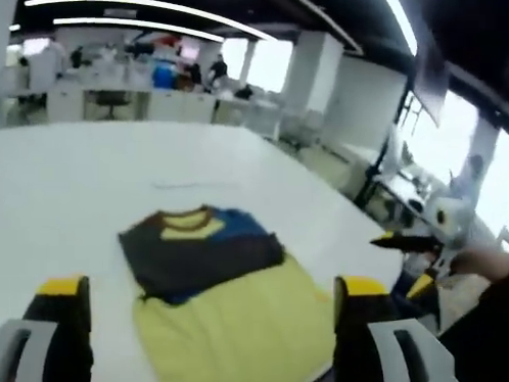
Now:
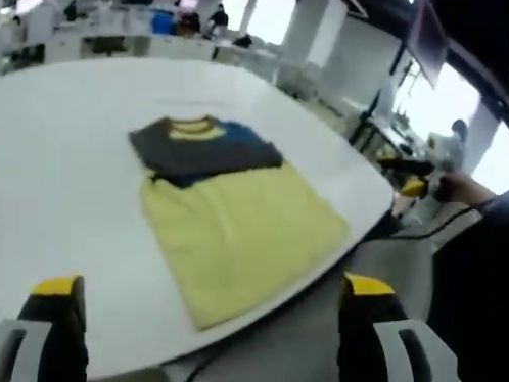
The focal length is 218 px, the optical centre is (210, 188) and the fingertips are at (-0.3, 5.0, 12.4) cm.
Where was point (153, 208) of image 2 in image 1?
[146, 333]
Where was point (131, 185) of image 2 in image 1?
[121, 303]
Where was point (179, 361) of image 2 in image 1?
out of view
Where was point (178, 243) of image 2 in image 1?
[172, 370]
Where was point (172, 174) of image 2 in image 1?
[164, 290]
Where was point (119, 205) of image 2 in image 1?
[110, 326]
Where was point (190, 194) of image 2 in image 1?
[184, 314]
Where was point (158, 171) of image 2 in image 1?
[150, 288]
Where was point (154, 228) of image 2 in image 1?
[149, 356]
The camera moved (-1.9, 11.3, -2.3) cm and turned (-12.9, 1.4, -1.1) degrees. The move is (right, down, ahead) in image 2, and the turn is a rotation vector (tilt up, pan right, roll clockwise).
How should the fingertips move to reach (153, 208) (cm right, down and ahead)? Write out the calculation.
In image 1: (146, 333)
Lens distortion: too large to triangulate
Estimated depth ~ 31.3 cm
Right of the camera ~ -8.3 cm
Down from the camera ~ 3.0 cm
From the fingertips = (right, down, depth) - fingertips = (-8.3, 3.0, 31.3) - (-0.3, 5.0, 12.4) = (-8.0, -2.0, 18.9) cm
Between the fingers? no
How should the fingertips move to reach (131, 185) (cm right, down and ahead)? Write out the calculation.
In image 1: (121, 303)
Lens distortion: too large to triangulate
Estimated depth ~ 33.8 cm
Right of the camera ~ -12.8 cm
Down from the camera ~ -0.5 cm
From the fingertips = (right, down, depth) - fingertips = (-12.8, -0.5, 33.8) - (-0.3, 5.0, 12.4) = (-12.5, -5.5, 21.4) cm
Between the fingers? no
